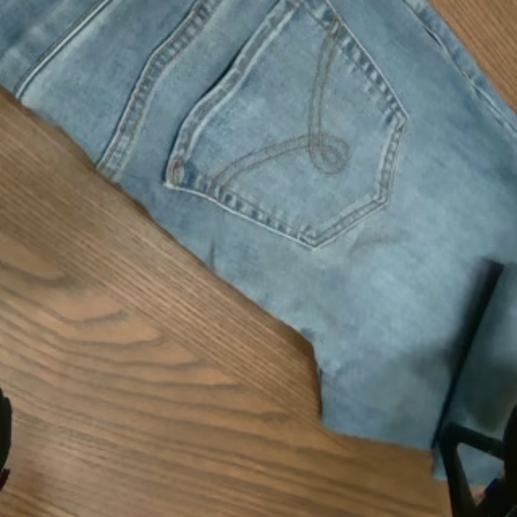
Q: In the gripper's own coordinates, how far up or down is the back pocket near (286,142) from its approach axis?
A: 2.5 centimetres down
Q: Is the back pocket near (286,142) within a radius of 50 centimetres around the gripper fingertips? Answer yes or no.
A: Yes
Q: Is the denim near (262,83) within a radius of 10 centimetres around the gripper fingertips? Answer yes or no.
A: No
